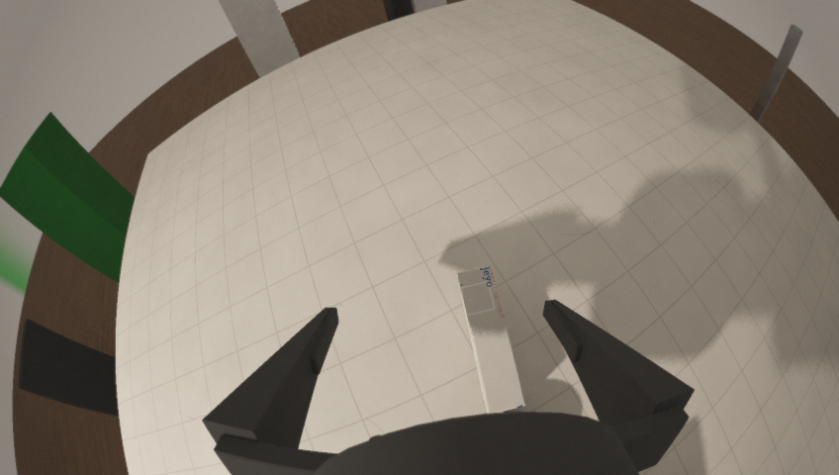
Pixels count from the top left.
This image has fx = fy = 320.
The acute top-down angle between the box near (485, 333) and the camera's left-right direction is 81 degrees.
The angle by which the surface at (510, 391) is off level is 0 degrees.
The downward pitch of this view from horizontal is 58 degrees.
